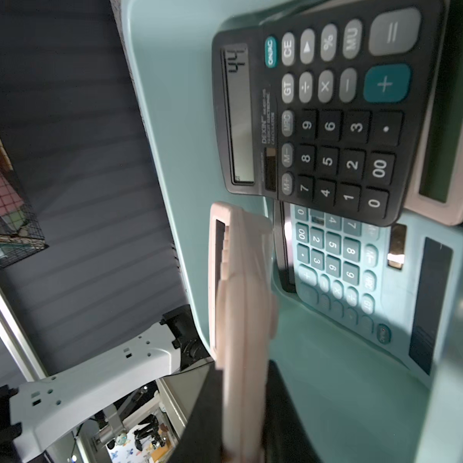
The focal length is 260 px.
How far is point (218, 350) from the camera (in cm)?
6.7
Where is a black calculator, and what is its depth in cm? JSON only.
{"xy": [323, 74], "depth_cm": 16.0}
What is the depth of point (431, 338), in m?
0.179
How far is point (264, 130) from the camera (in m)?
0.204
